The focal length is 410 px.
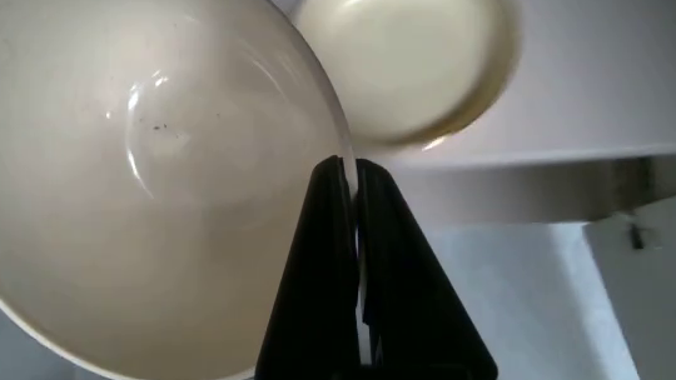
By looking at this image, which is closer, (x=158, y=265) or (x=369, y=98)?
(x=158, y=265)

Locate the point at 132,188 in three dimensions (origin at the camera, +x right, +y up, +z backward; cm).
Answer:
(-9.8, 0.1, -19.3)

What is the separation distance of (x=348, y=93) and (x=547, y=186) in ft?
1.177

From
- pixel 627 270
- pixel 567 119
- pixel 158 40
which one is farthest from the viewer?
pixel 627 270

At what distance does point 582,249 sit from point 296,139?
0.586 m

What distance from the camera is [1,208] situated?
0.523ft

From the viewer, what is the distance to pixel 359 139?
0.278 m

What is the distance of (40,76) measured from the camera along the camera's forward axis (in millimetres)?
157

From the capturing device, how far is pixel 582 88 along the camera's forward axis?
0.835ft

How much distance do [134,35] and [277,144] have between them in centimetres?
7.1

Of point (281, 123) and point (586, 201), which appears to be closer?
point (281, 123)

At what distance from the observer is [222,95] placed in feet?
0.580

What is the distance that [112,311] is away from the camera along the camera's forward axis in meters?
0.169

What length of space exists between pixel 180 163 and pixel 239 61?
5.9cm

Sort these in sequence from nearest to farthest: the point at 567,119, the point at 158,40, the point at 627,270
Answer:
the point at 158,40, the point at 567,119, the point at 627,270

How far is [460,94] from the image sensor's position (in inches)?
10.49

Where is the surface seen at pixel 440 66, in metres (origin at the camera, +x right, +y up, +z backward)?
(0.066, 0.081, -0.271)

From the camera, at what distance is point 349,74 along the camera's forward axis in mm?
283

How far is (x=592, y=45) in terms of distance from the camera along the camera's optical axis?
25.7 cm

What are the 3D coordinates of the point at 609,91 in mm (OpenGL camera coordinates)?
(161, 59, -252)

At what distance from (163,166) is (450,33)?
19.8cm

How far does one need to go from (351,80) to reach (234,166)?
0.421ft

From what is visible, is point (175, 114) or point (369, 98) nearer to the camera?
point (175, 114)
